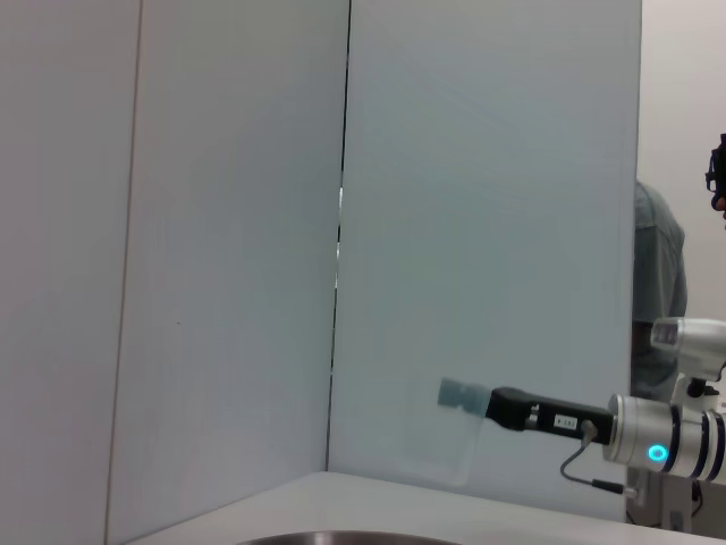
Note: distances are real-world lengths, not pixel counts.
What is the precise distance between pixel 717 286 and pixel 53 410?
2066 millimetres

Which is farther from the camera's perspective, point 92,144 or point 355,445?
point 355,445

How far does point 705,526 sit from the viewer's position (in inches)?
71.22

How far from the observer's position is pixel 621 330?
849 millimetres

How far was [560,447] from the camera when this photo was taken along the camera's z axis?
33.94 inches

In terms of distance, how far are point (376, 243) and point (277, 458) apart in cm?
32.8

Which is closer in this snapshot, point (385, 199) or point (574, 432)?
point (574, 432)

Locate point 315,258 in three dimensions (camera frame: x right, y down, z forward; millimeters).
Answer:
(-55, -24, 968)

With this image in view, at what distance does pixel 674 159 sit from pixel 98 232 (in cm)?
202.2

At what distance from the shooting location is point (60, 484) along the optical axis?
593 mm

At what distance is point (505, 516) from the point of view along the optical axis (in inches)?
31.77

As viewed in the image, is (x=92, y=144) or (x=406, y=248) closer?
(x=92, y=144)

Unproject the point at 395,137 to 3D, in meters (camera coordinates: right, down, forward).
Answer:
(0.058, -0.199, 1.004)

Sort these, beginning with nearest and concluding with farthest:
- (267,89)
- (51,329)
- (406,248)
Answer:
(51,329)
(267,89)
(406,248)

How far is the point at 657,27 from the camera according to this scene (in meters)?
2.254

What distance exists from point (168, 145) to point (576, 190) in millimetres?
504

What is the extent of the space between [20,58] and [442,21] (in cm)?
61.4

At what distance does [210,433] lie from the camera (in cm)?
76.8

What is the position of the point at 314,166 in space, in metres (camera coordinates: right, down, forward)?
(-0.057, -0.152, 0.964)

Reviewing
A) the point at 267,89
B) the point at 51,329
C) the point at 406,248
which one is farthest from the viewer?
the point at 406,248

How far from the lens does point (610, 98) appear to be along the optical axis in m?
0.878

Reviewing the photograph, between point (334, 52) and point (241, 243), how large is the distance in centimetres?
36.8

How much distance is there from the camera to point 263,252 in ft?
2.806
